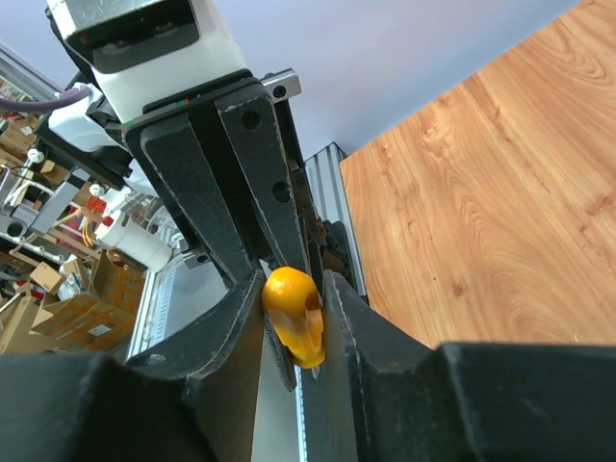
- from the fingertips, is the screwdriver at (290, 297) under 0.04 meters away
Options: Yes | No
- Yes
